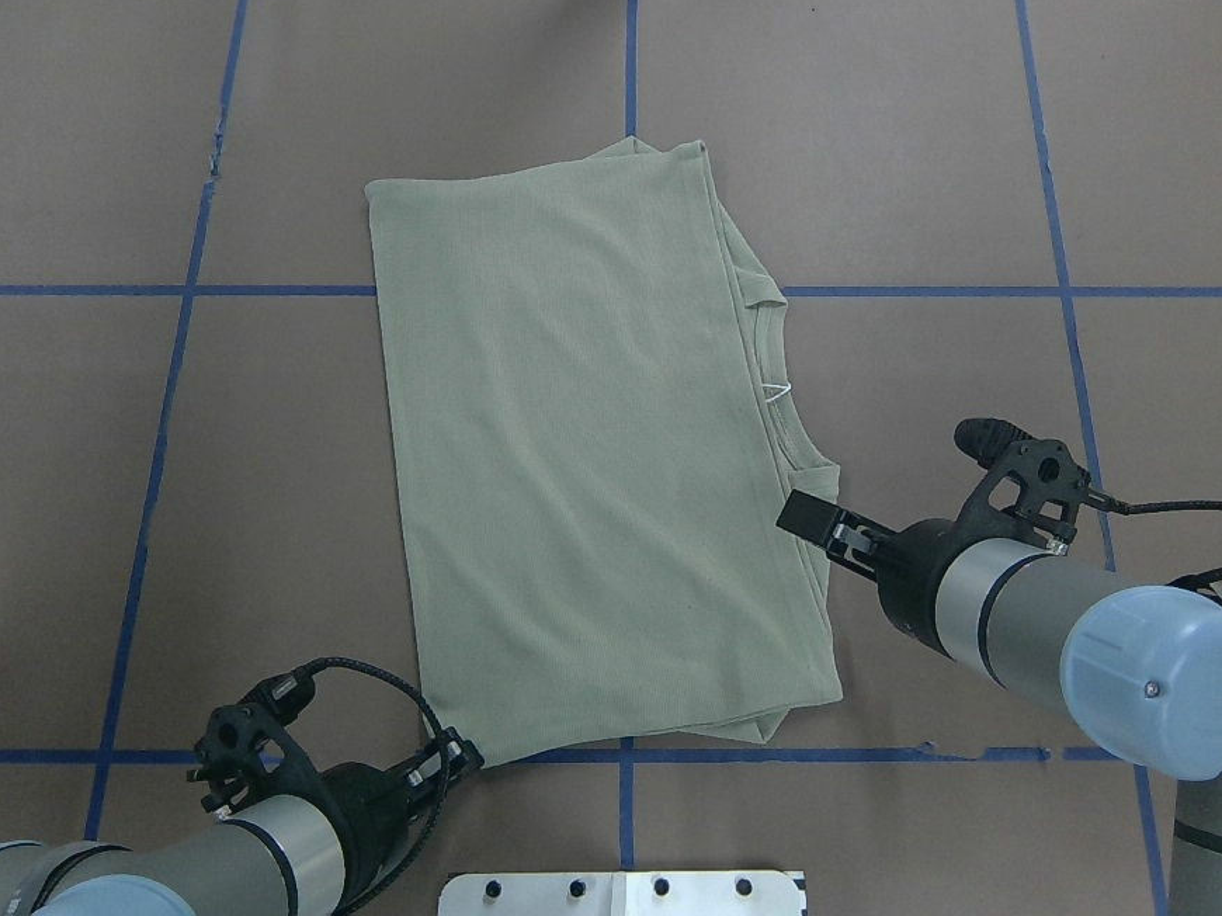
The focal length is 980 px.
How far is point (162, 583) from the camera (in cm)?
79.8
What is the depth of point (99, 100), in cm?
97.0
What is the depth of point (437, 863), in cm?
73.1
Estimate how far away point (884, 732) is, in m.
0.766
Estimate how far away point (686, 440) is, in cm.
84.0
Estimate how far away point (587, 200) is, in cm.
91.8
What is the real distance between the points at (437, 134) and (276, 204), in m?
0.167
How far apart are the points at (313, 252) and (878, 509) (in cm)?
56.0
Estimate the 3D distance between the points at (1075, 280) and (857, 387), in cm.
23.4
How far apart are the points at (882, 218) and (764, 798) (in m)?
0.529
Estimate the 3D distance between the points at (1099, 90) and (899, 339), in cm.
35.0
